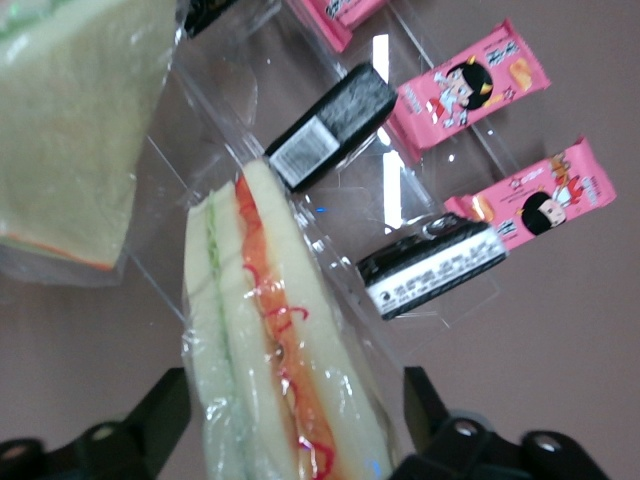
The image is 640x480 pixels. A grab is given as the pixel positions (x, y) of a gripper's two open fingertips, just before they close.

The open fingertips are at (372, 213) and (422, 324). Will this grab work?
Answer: Yes

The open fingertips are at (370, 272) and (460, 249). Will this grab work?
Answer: No

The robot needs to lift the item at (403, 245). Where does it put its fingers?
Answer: [[392, 221], [437, 300]]

